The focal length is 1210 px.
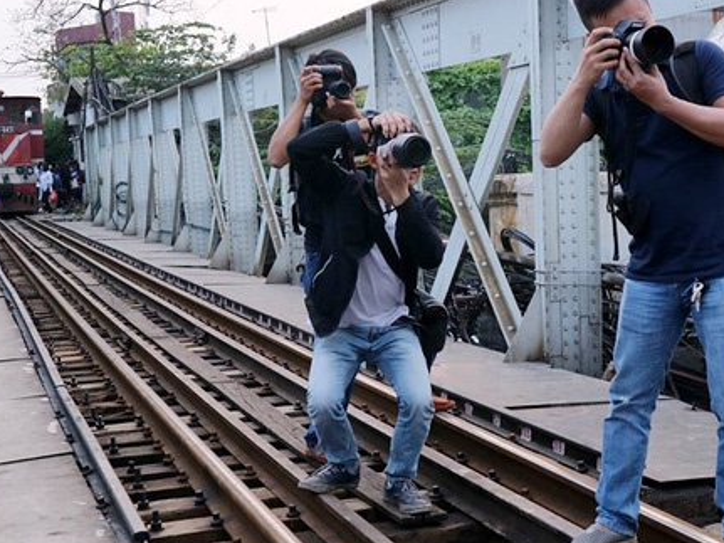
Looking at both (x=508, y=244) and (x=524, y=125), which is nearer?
(x=508, y=244)

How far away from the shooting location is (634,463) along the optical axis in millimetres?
4148

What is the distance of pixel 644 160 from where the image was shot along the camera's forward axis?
3.95 m

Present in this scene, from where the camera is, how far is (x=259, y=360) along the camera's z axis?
9.58m

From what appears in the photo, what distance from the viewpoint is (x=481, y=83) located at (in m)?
25.3

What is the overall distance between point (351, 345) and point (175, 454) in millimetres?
2124

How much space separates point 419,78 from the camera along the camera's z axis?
11009 millimetres

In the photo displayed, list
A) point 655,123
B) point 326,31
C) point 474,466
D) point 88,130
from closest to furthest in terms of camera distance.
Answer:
point 655,123, point 474,466, point 326,31, point 88,130

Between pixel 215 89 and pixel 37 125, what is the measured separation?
23833 mm

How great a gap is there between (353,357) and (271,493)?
1.18 meters

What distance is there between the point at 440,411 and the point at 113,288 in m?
10.8

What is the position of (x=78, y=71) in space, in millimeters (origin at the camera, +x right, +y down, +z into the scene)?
(-13084, -9216, 56893)

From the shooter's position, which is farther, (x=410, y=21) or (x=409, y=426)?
(x=410, y=21)

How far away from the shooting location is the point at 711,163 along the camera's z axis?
3840 mm

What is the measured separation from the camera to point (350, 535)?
4.96 meters

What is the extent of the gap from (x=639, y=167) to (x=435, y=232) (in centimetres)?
106

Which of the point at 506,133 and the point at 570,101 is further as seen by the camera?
the point at 506,133

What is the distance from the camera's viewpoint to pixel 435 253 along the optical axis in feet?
15.7

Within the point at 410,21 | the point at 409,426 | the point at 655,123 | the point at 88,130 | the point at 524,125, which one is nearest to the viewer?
the point at 655,123

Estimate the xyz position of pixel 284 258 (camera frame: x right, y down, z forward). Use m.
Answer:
(-1.00, -0.17, 15.79)

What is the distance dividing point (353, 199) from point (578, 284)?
4137 mm

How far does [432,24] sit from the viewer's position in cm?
1092

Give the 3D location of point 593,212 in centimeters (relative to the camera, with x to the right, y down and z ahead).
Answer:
(168, -43, 873)
